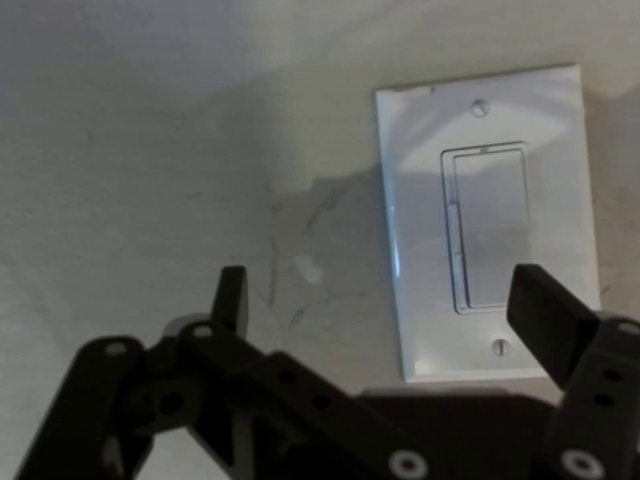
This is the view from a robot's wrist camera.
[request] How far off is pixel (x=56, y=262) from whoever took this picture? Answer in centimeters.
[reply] 21.6 cm.
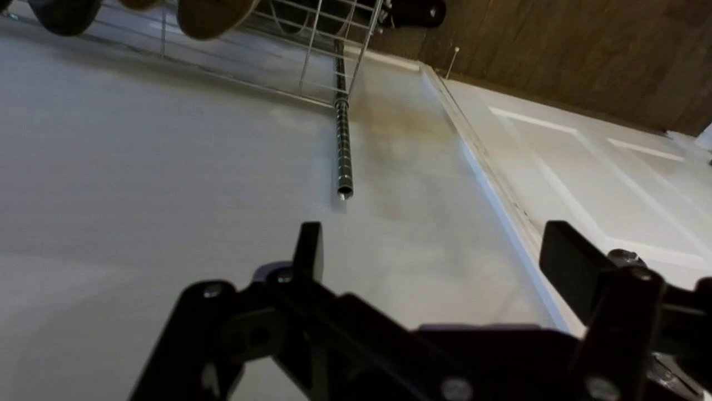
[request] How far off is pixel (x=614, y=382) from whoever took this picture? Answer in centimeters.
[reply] 7.1 cm.
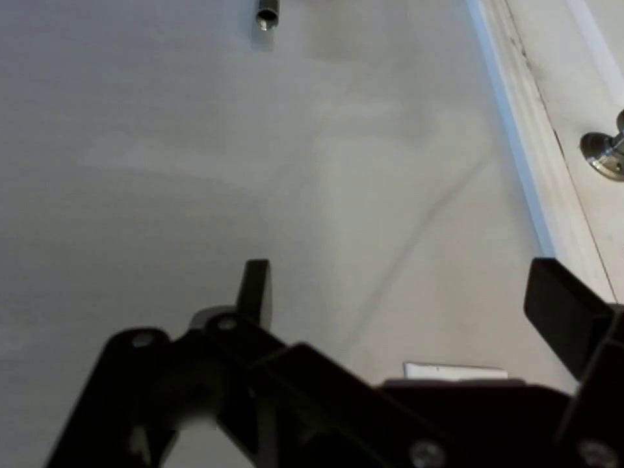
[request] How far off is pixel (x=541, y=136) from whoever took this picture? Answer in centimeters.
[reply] 52.0 cm.
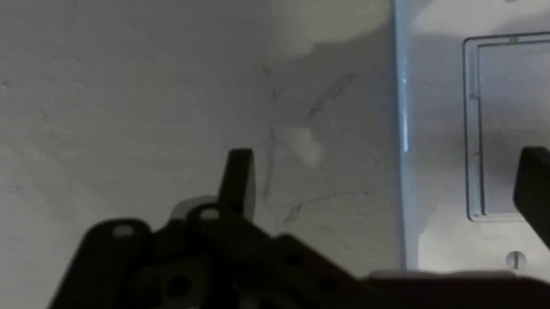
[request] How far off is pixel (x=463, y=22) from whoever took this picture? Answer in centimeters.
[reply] 16.8 cm.
